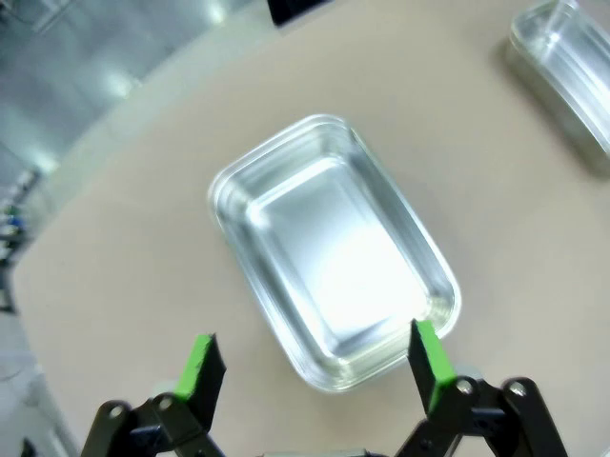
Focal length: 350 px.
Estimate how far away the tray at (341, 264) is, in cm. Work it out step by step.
Actual size ≈ 19.8 cm
Edges: (265, 143), (399, 363)
Size in pixels = √((399 - 265)² + (363 - 143)²) = 258 px
Depth = focal length · actual size / size in pixels = 350 · 19.8 / 258 = 26.9 cm
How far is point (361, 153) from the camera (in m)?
0.266
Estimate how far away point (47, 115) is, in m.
1.599
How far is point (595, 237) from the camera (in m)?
0.262
